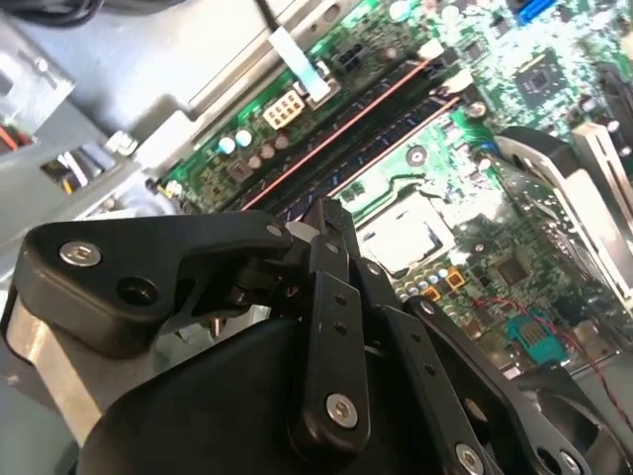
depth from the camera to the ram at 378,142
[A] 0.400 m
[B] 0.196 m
[B] 0.196 m
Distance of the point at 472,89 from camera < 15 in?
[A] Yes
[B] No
[A] Yes
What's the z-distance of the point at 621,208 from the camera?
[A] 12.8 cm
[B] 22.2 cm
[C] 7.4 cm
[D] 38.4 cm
[B] 22.2 cm
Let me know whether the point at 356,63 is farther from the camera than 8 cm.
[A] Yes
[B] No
[A] Yes
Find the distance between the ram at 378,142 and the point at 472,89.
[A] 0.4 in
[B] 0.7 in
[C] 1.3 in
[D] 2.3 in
[D] 2.3 in
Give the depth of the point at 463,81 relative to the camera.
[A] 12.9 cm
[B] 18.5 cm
[B] 18.5 cm
